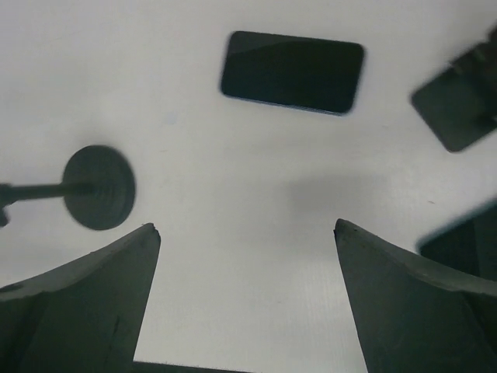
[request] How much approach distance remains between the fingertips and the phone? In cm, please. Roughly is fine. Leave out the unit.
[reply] 21
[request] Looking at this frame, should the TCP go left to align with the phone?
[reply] nope
